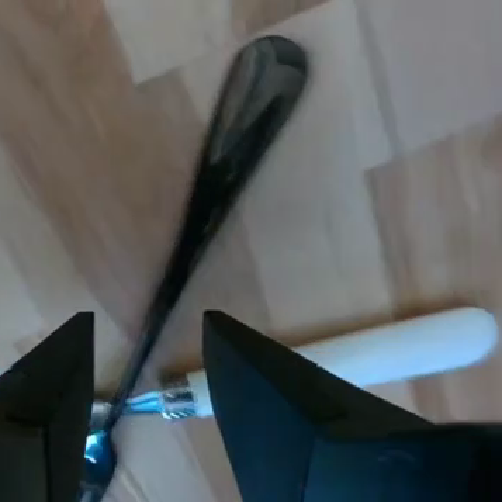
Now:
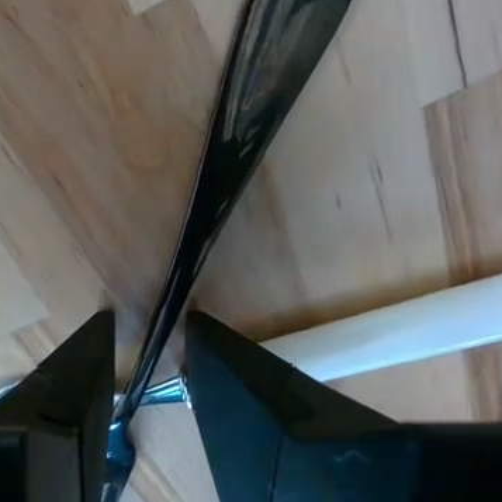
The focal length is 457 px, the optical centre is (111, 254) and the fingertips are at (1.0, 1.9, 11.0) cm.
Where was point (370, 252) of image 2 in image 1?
[325, 288]
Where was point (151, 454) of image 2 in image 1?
[127, 463]
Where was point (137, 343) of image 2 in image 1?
[123, 357]
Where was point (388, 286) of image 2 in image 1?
[340, 319]
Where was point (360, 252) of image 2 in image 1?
[317, 288]
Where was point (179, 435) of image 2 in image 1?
[154, 444]
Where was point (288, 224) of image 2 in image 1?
[257, 262]
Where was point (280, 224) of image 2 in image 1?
[250, 262]
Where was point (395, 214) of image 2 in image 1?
[346, 257]
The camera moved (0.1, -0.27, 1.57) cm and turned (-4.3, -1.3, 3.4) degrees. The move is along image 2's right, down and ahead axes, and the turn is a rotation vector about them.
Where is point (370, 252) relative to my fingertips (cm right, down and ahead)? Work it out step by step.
In image 1: (325, 288)
Lens distortion: small
Without the rotation = (325, 288) rotated by (4.3, 1.3, -3.4) degrees = (338, 241)
Shift in x = 338 - 370 = -32 px
Pixels from centre = 338 - 111 = 227 px
Depth = (focal length × move right - pixels from centre × move ahead) / shift = (457 × 0.1 - 227 × 1.57) / (-32) = (45.7 - 356.39) / (-32) = -310.69 / (-32) = 9.7 cm
Right of the camera = (x - centre x) × depth / focal length = (370 - 111) × 9.7 / 457 = 5.5 cm
Down from the camera = (y - centre y) × depth / focal length = (252 - 254) × 9.7 / 457 = 0.0 cm
From the fingertips = (right, down, depth) - fingertips = (5.5, 0.0, 9.7) - (1.0, 1.9, 11.0) = (4.5, -1.9, -1.3) cm
Between the fingers? no
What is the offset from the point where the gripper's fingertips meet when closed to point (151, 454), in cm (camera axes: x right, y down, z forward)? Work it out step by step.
In image 1: (127, 463)
Lens distortion: small
Without the rotation = (127, 463) rotated by (4.3, 1.3, -3.4) degrees = (148, 422)
Shift in y = 422 - 454 = -32 px
Pixels from centre = 422 - 254 = 168 px
Depth = (focal length × move down - pixels from centre × move ahead) / shift = (457 × (-0.27) - 168 × 1.57) / (-32) = (-123.39 - 263.76) / (-32) = -387.15 / (-32) = 12.1 cm
Right of the camera = (x - centre x) × depth / focal length = (151 - 111) × 12.1 / 457 = 1.1 cm
Down from the camera = (y - centre y) × depth / focal length = (454 - 254) × 12.1 / 457 = 5.3 cm
From the fingertips = (right, down, depth) - fingertips = (1.1, 5.3, 12.1) - (1.0, 1.9, 11.0) = (0.1, 3.4, 1.1) cm
Between the fingers? no
